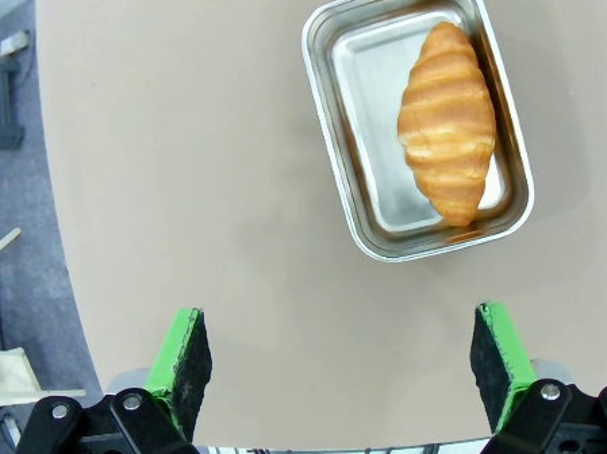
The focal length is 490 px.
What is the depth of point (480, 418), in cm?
37.9
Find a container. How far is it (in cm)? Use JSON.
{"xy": [365, 38], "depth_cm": 37.0}
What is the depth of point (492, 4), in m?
0.35
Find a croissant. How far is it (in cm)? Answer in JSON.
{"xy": [446, 123], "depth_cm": 32.2}
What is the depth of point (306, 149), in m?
0.39
